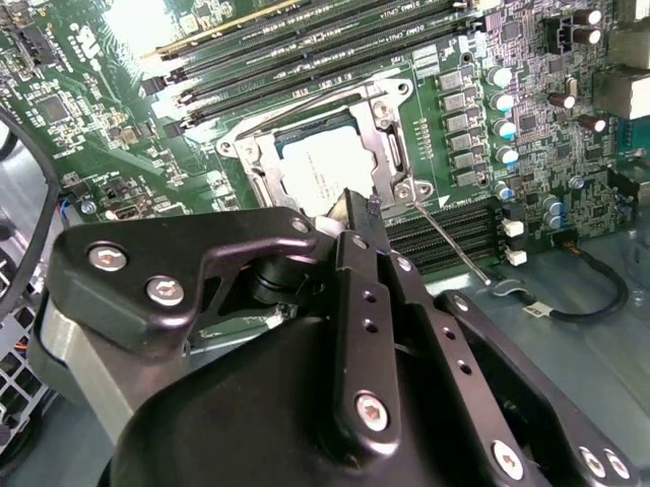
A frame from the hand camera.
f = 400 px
Estimate depth: the spot at [98, 87]. Tell me briefly.
Along the camera's viewing axis, the spot at [98, 87] is 19.3 centimeters out.
Estimate depth: the spot at [219, 181]. Tell me briefly.
Along the camera's viewing axis, the spot at [219, 181] is 21.8 centimeters out.
Estimate depth: the spot at [340, 391]. Tell me briefly.
Along the camera's viewing axis, the spot at [340, 391] is 6.4 centimeters out.
Estimate depth: the spot at [95, 167]. Tell me briefly.
Along the camera's viewing axis, the spot at [95, 167] is 21.3 centimeters out.
Estimate depth: the spot at [505, 230]. Tell me briefly.
Along the camera's viewing axis, the spot at [505, 230] is 22.1 centimeters out.
Estimate depth: the spot at [551, 341]. Tell me briefly.
Along the camera's viewing axis, the spot at [551, 341] is 19.5 centimeters out.
